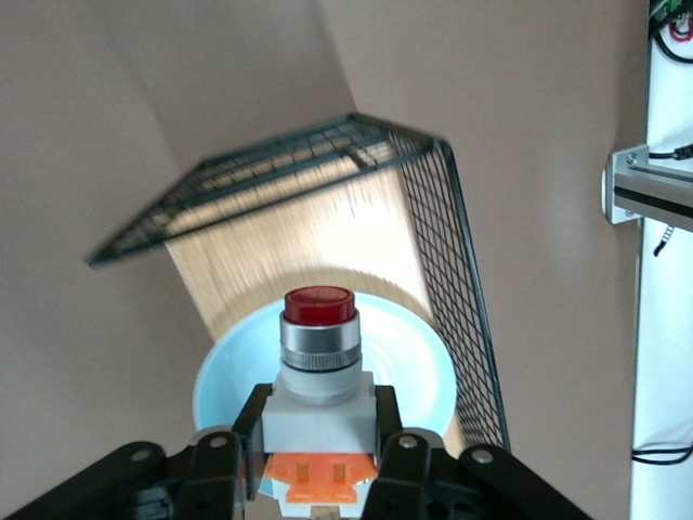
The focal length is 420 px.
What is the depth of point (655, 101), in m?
0.436
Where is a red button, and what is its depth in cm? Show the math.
Position in the image: (316, 306)
Opposite edges: (285, 306), (354, 306)
Span in pixels = 354 - 285 = 69 px
Real span ≈ 2.2 cm
Distance from the camera = focal length × real span / span in pixels = 420 × 2.2 / 69 = 13.4 cm
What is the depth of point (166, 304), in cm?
44.4
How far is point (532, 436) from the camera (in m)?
0.578
